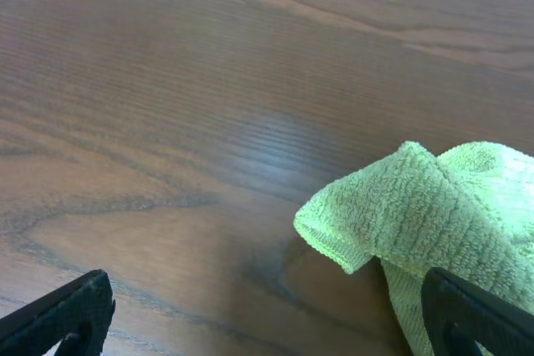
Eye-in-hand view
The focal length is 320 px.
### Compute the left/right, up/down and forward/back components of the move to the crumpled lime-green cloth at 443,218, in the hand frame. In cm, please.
7.1 cm to the right; 0.4 cm up; 3.6 cm forward

